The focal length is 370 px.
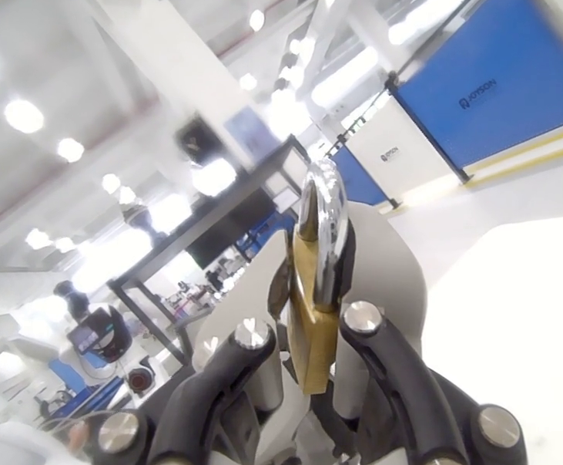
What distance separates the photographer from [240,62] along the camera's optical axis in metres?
5.63

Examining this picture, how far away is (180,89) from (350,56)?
369.8 cm

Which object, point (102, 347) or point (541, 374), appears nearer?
point (541, 374)

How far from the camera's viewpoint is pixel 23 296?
18.475ft

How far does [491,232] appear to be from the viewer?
0.65 metres

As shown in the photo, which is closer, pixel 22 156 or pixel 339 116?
pixel 22 156

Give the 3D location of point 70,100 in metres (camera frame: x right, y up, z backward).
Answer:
(-2.417, 1.513, -4.473)

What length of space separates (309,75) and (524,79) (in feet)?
14.24

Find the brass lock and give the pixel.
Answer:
(310,339)

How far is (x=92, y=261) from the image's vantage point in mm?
6190

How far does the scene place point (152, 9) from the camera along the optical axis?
10.834ft

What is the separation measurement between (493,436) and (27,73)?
15.753 ft

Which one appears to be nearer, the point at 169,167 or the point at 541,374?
the point at 541,374

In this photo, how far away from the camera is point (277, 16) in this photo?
5364mm

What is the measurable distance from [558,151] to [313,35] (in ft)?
14.64

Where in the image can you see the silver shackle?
(328, 210)

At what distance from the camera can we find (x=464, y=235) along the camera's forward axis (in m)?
2.31

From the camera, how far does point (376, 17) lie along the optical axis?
562.4cm

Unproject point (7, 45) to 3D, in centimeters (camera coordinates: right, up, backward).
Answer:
(-244.4, 166.8, -344.6)
